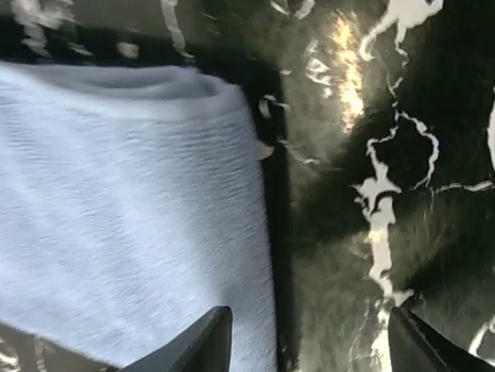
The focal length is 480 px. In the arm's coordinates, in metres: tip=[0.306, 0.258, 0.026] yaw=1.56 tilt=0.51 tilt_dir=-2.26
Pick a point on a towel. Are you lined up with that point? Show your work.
Towel: pixel (93, 213)
Where the gripper would land: (328, 291)
Gap right in the picture ≈ -0.075 m
Gap up in the picture ≈ 0.025 m
Picture right, in the arm's axes = (cos(yaw), sin(yaw)) = (cos(1.56), sin(1.56)) = (0.011, 1.000)
Picture up, in the arm's axes = (-sin(yaw), cos(yaw)) = (-1.000, 0.011)
Move = gap right * picture right + gap up * picture up = -0.075 * (0.011, 1.000) + 0.025 * (-1.000, 0.011) = (-0.026, -0.075) m
Goal = tip + move = (0.306, 0.258) + (-0.026, -0.075) = (0.280, 0.183) m
Distance to move = sqrt((-0.026)^2 + (-0.075)^2) = 0.079 m
Lined up (within 0.02 m)? 0.079 >= 0.02, so no
